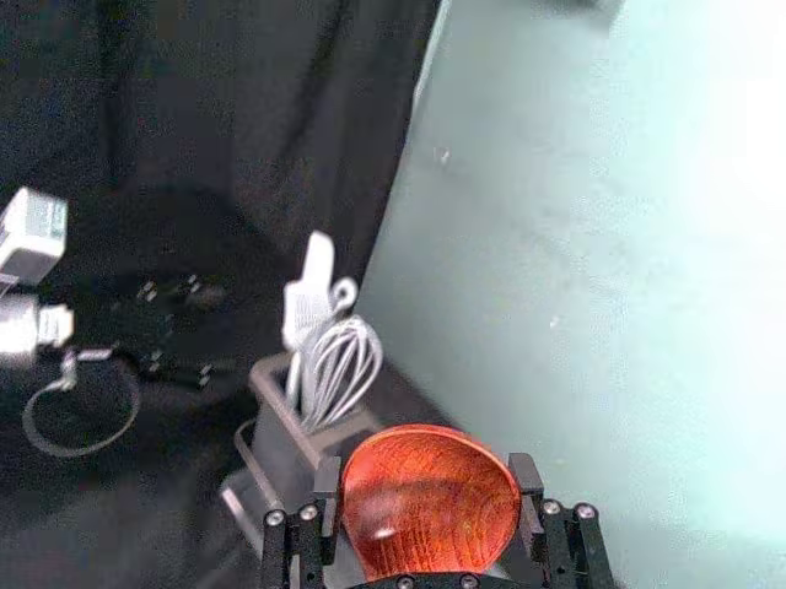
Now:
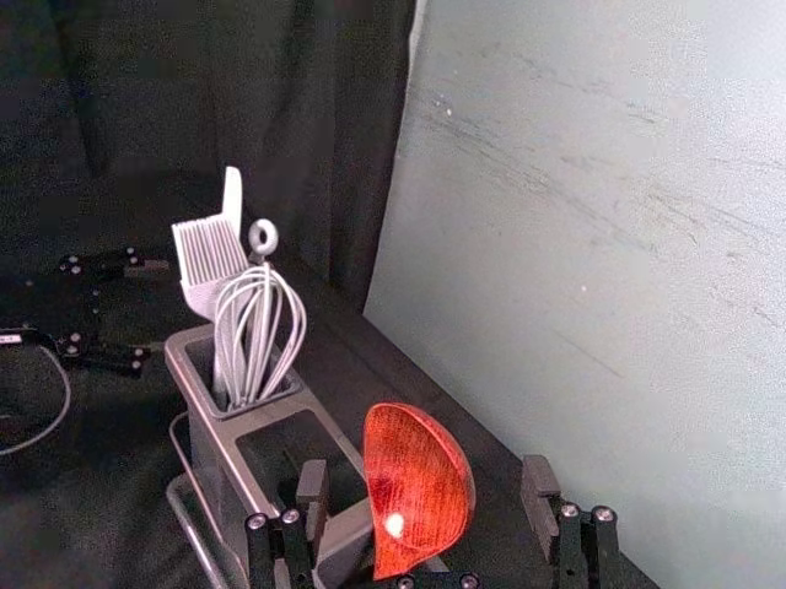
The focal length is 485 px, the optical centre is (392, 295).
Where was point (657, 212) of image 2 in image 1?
[620, 265]
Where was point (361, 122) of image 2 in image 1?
[364, 154]
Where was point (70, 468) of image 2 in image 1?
[131, 465]
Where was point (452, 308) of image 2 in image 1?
[433, 328]
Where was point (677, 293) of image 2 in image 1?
[631, 333]
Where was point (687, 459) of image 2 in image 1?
[629, 473]
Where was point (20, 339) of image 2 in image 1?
[109, 355]
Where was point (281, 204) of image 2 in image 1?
[282, 221]
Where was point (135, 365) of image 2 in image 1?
[204, 380]
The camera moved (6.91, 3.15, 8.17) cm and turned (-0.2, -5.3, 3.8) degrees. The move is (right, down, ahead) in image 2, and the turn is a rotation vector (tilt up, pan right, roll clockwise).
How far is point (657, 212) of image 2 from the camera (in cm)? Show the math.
Match in image 1: (620, 265)
Lens distortion: small
Without the rotation = (620, 265) rotated by (0.2, 5.3, -3.8) degrees = (675, 244)
Disparity in y = 244 - 212 = 32 px
Pixels from centre = 244 - 295 = -51 px
Depth = (focal length * move down - pixels from centre * move ahead) / disparity = (485 * 3.15 - (-51) * 8.17) / 32 = (1527.75 - (-416.67)) / 32 = 1944.42 / 32 = 60.8 cm
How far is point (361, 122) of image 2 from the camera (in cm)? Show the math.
Match in image 1: (364, 154)
Lens distortion: small
Without the rotation = (364, 154) rotated by (0.2, 5.3, -3.8) degrees = (400, 153)
Disparity in x = 400 - 361 = 39 px
Pixels from centre = 400 - 392 = 8 px
Depth = (focal length * move right - pixels from centre * move ahead) / disparity = (485 * 6.91 - 8 * 8.17) / 39 = (3351.35 - 65.36) / 39 = 3285.99 / 39 = 84.3 cm
